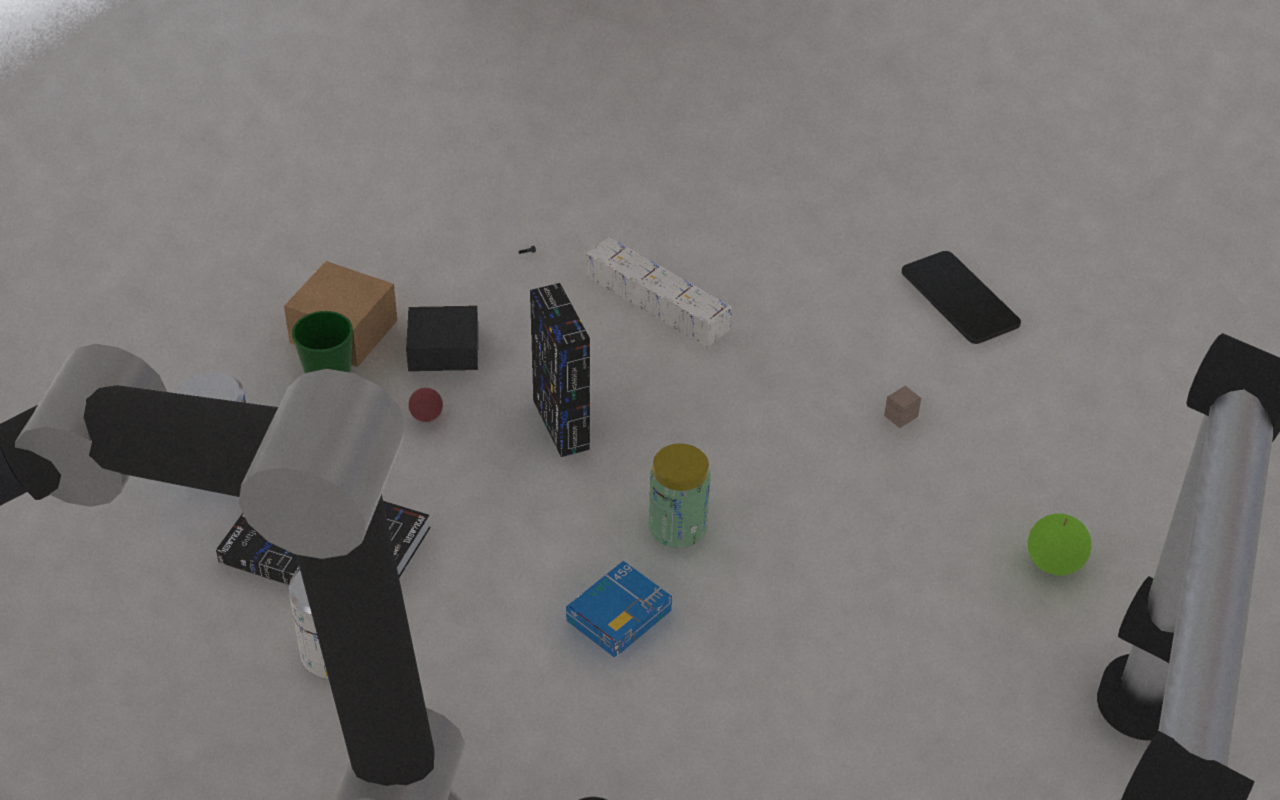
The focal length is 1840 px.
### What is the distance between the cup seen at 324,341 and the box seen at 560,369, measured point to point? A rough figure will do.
Roughly 1 foot

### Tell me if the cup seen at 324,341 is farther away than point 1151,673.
Yes

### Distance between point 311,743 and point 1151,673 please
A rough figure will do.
Roughly 3 feet

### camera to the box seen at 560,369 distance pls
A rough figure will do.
Roughly 7 feet

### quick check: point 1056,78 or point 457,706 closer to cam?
Point 457,706

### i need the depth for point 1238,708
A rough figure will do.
Roughly 6 feet

